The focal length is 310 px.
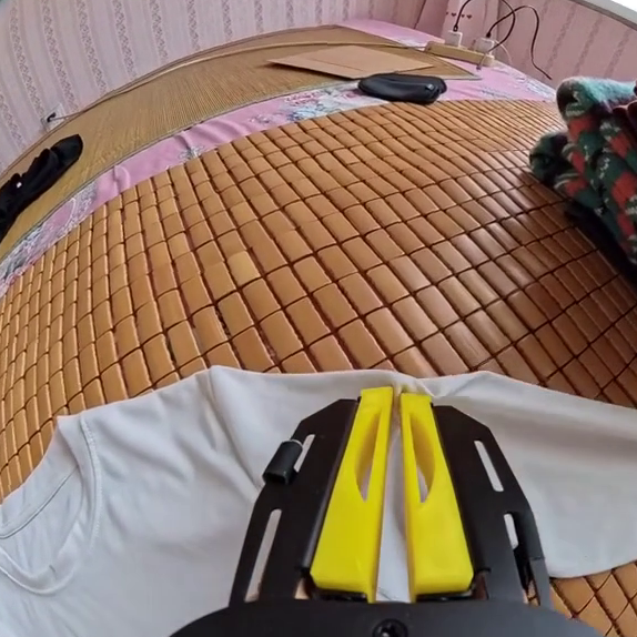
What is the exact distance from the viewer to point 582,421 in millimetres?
189

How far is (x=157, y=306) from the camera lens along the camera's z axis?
31.2cm

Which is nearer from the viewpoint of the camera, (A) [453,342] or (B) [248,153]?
(A) [453,342]

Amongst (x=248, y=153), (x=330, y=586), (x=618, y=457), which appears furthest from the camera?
(x=248, y=153)

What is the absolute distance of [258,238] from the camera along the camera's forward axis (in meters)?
0.347

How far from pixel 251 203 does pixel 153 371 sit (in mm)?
225

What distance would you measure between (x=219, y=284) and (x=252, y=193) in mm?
149

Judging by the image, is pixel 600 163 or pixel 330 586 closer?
pixel 330 586

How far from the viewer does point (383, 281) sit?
11.73 inches

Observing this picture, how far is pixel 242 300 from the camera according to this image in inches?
11.88

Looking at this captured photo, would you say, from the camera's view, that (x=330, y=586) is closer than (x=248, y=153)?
Yes

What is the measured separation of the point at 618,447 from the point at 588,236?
11.98 inches

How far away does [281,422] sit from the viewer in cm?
23.1

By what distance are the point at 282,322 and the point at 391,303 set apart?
99 mm

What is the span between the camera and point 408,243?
32.4cm

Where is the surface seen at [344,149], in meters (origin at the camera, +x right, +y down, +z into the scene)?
(0.026, -0.255, 0.447)

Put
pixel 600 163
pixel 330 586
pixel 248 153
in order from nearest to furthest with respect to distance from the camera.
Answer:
pixel 330 586 < pixel 600 163 < pixel 248 153

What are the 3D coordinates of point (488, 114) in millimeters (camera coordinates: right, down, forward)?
(328, -471, 553)

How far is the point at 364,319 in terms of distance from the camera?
277 millimetres

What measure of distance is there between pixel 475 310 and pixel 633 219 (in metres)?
0.254

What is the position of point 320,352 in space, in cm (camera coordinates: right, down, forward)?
(0.1, 2.8, 26.2)

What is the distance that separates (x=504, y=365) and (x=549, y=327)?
7.7 centimetres

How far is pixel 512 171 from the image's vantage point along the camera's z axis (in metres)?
0.414
